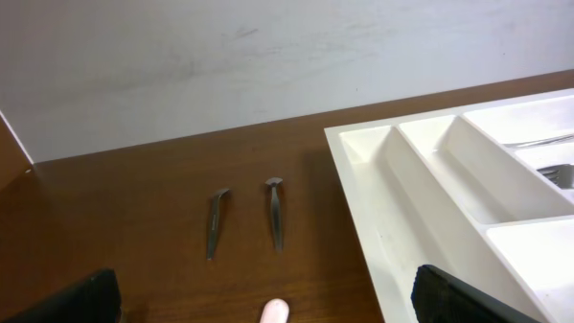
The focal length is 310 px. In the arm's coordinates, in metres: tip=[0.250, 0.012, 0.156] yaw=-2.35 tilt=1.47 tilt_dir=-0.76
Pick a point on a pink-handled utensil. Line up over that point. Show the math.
Pink-handled utensil: pixel (274, 316)
Spot straight below the gripper: below the picture
Offset right in the picture ≈ -0.023 m
Offset up in the picture ≈ 0.091 m
Picture right, in the arm's axes = (cos(yaw), sin(yaw)) = (cos(-2.35), sin(-2.35)) = (-0.703, -0.711)
Picture up, in the arm's axes = (-sin(yaw), cos(yaw)) = (0.711, -0.703)
Move = offset right × picture right + offset up × picture up = -0.023 × (-0.703, -0.711) + 0.091 × (0.711, -0.703) = (0.081, -0.048) m
New position = tip + move = (0.250, 0.012) + (0.081, -0.048) = (0.331, -0.036) m
Distance to move = √(0.081² + (-0.048)²) = 0.094 m
Lined up to begin with (within 0.02 m)? 0.094 ≥ 0.02, so no
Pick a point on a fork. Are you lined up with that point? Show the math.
Fork: pixel (558, 173)
Spot straight below the gripper: below the picture
Offset right in the picture ≈ 0.297 m
Offset up in the picture ≈ 0.227 m
Picture right, in the arm's axes = (cos(yaw), sin(yaw)) = (cos(-2.35), sin(-2.35)) = (-0.703, -0.711)
Picture up, in the arm's axes = (-sin(yaw), cos(yaw)) = (0.711, -0.703)
Move = offset right × picture right + offset up × picture up = 0.297 × (-0.703, -0.711) + 0.227 × (0.711, -0.703) = (-0.047, -0.371) m
New position = tip + move = (0.250, 0.012) + (-0.047, -0.371) = (0.203, -0.359) m
Distance to move = √((-0.047)² + (-0.371)²) = 0.374 m
Lined up (within 0.02 m)? 0.374 ≥ 0.02, so no
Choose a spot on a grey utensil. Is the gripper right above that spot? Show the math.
Grey utensil: pixel (221, 192)
Spot straight below the gripper: below the picture
Offset right in the picture ≈ -0.094 m
Offset up in the picture ≈ 0.289 m
Picture right, in the arm's axes = (cos(yaw), sin(yaw)) = (cos(-2.35), sin(-2.35)) = (-0.703, -0.711)
Picture up, in the arm's axes = (-sin(yaw), cos(yaw)) = (0.711, -0.703)
Move = offset right × picture right + offset up × picture up = -0.094 × (-0.703, -0.711) + 0.289 × (0.711, -0.703) = (0.272, -0.136) m
New position = tip + move = (0.250, 0.012) + (0.272, -0.136) = (0.522, -0.124) m
Distance to move = √(0.272² + (-0.136)²) = 0.304 m
Lined up (within 0.02 m)? 0.304 ≥ 0.02, so no
